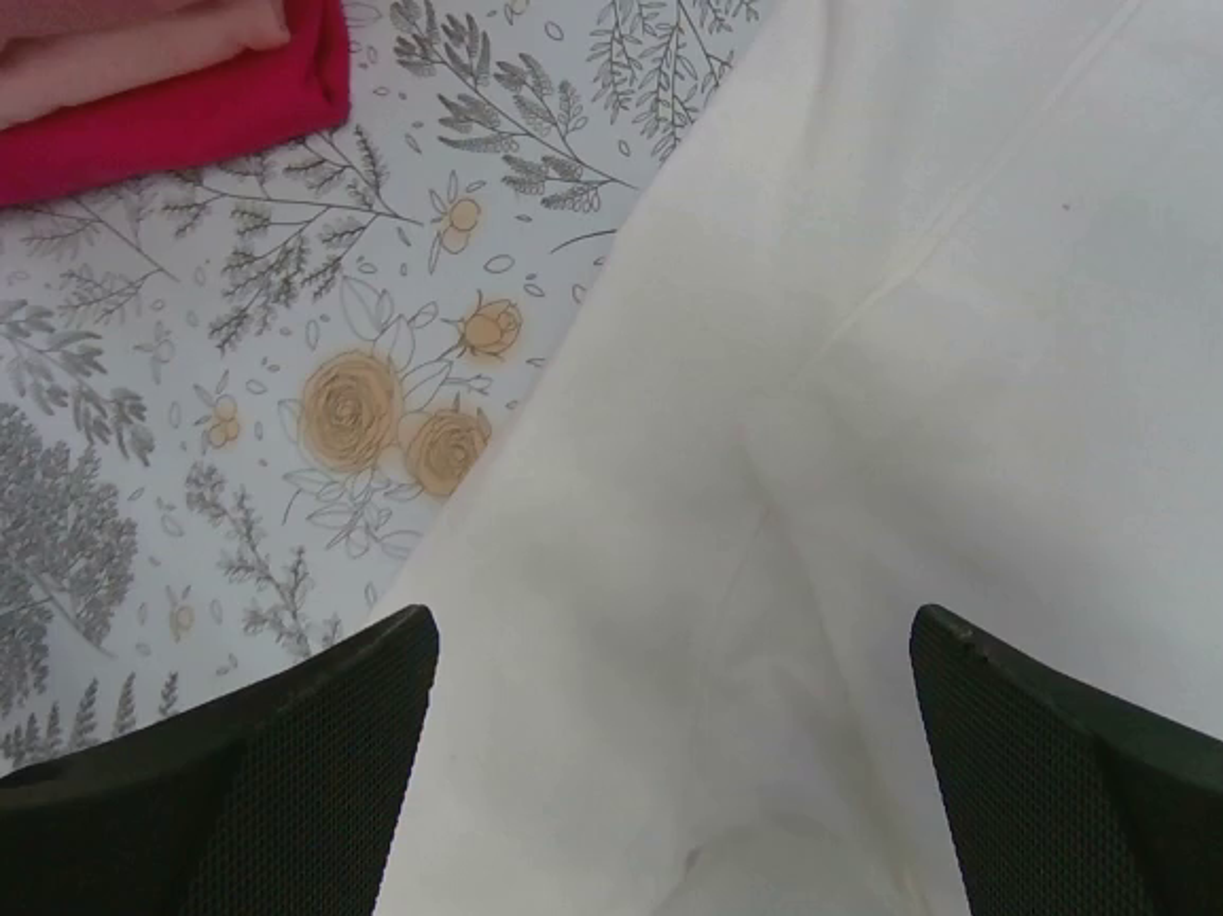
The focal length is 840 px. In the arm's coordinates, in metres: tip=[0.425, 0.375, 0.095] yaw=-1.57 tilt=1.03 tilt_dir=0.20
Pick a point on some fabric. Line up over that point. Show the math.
Fabric: pixel (990, 344)
Going straight down, the gripper lands at: (761, 625)
Gap right in the picture ≈ 0.060 m
Gap up in the picture ≈ 0.069 m
Picture right, in the arm's axes = (cos(yaw), sin(yaw)) = (cos(-1.57), sin(-1.57)) = (0.001, -1.000)
Picture up, in the arm's axes = (-sin(yaw), cos(yaw)) = (1.000, 0.001)
Move = gap right × picture right + gap up × picture up = 0.060 × (0.001, -1.000) + 0.069 × (1.000, 0.001) = (0.069, -0.060) m
Target = tip + move = (0.425, 0.375) + (0.069, -0.060) = (0.494, 0.315) m
Length of the move = √(0.069² + (-0.060)²) = 0.091 m
Lined up already (within 0.02 m)? 0.091 ≥ 0.02, so no
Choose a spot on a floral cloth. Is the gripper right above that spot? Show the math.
Floral cloth: pixel (266, 355)
Going straight down, the gripper lands at: (761, 625)
Gap right in the picture ≈ -0.166 m
Gap up in the picture ≈ 0.090 m
Picture right, in the arm's axes = (cos(yaw), sin(yaw)) = (cos(-1.57), sin(-1.57)) = (0.001, -1.000)
Picture up, in the arm's axes = (-sin(yaw), cos(yaw)) = (1.000, 0.001)
Move = gap right × picture right + gap up × picture up = -0.166 × (0.001, -1.000) + 0.090 × (1.000, 0.001) = (0.090, 0.166) m
Target = tip + move = (0.425, 0.375) + (0.090, 0.166) = (0.515, 0.541) m
Length of the move = √(0.090² + 0.166²) = 0.189 m
Lined up (within 0.02 m)? 0.189 ≥ 0.02, so no
